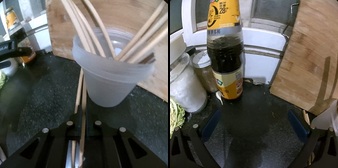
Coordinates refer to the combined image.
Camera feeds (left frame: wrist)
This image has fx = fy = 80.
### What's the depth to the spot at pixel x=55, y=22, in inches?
5.7 inches

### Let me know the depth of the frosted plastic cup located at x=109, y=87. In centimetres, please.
7.3 centimetres

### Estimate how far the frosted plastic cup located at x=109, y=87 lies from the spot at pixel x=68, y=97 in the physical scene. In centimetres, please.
9.6 centimetres

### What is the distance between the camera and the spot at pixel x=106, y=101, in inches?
4.3 inches

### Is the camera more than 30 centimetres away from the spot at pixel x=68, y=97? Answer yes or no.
no

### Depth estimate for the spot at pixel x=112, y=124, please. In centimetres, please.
11.3 centimetres

